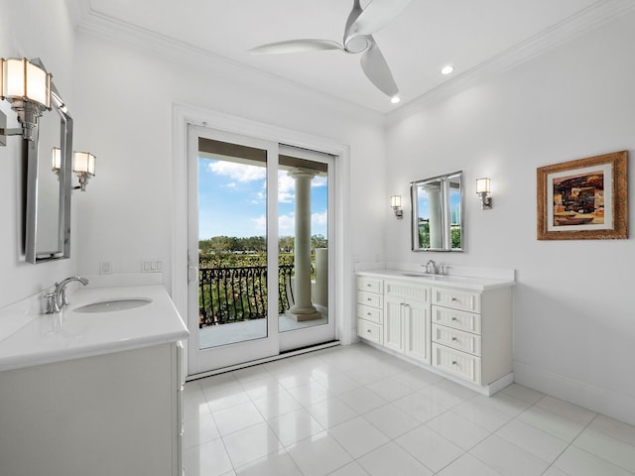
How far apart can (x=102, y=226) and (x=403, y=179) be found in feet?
10.8

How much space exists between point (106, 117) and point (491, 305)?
3556mm

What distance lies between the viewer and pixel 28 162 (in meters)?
1.40

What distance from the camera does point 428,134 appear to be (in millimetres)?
3586

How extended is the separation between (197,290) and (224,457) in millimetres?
1491

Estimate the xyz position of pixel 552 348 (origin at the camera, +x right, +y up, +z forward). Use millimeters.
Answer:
(1984, -935, 2521)

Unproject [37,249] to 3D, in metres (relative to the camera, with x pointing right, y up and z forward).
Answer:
(-1.38, -0.06, 1.46)

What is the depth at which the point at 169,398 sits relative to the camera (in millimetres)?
1144

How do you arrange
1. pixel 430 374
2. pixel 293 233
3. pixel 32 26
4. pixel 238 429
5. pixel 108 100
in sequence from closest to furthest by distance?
pixel 32 26 < pixel 238 429 < pixel 108 100 < pixel 430 374 < pixel 293 233

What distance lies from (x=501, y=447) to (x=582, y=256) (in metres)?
1.58

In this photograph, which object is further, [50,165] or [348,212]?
[348,212]

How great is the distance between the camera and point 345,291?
3.75 metres

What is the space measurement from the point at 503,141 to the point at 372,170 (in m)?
1.57

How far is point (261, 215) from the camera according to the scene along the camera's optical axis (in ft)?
10.7

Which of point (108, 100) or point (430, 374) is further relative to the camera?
point (430, 374)

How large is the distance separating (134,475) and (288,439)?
1.07 m

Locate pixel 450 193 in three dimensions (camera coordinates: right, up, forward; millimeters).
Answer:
(1479, 489, 3305)

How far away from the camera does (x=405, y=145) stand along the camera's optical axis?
389 cm

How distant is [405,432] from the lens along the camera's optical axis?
2.00m

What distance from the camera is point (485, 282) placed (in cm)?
272

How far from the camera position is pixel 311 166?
3.71 metres

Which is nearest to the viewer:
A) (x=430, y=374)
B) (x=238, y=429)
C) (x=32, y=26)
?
(x=32, y=26)
